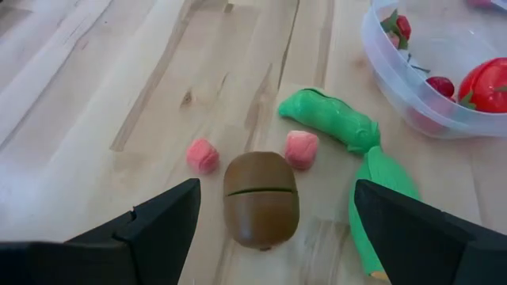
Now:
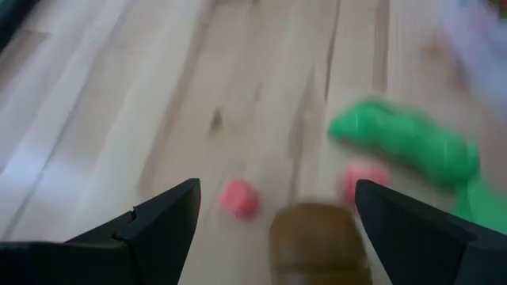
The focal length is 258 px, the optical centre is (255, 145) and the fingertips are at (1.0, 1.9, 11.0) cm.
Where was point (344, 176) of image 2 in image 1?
[286, 141]
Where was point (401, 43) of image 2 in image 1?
[338, 55]
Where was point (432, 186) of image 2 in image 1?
[349, 155]
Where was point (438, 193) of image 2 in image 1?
[352, 159]
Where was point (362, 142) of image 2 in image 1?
[301, 119]
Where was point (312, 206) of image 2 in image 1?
[260, 153]
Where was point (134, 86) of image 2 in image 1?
[115, 66]
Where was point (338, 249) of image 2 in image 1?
[280, 182]
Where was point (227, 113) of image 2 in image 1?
[198, 92]
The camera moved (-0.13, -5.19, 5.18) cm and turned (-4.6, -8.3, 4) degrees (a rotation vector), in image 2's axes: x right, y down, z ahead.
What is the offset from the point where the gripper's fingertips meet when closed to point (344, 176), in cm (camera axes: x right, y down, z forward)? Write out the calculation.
In image 1: (286, 141)
Lens distortion: small
Without the rotation = (286, 141) rotated by (4.6, 8.3, -4) degrees = (324, 116)
Disparity in y = 116 - 176 = -60 px
Pixels from centre = 116 - 145 = -29 px
Depth = (focal length * move down - pixels from centre * move ahead) / disparity = (258 * (-5.19) - (-29) * 5.18) / (-60) = (-1339.02 - (-150.22)) / (-60) = -1188.8 / (-60) = 19.8 cm
Right of the camera = (x - centre x) * depth / focal length = (344 - 255) * 19.8 / 258 = 6.8 cm
Down from the camera = (y - centre y) * depth / focal length = (176 - 145) * 19.8 / 258 = 2.4 cm
From the fingertips = (right, down, depth) - fingertips = (6.8, 2.4, 19.8) - (1.0, 1.9, 11.0) = (5.8, 0.5, 8.8) cm
Would the fingertips close on that exact spot? no
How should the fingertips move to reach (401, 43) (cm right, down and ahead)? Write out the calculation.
In image 1: (338, 55)
Lens distortion: small
Without the rotation = (338, 55) rotated by (4.6, 8.3, -4) degrees = (377, 17)
Disparity in y = 17 - 43 = -26 px
Pixels from centre = 17 - 145 = -128 px
Depth = (focal length * move down - pixels from centre * move ahead) / disparity = (258 * (-5.19) - (-128) * 5.18) / (-26) = (-1339.02 - (-663.04)) / (-26) = -675.98 / (-26) = 26.0 cm
Right of the camera: about 14.9 cm
Down from the camera: about -10.4 cm
From the fingertips = (right, down, depth) - fingertips = (14.9, -10.4, 26.0) - (1.0, 1.9, 11.0) = (13.9, -12.3, 15.0) cm
Would the fingertips close on that exact spot? no
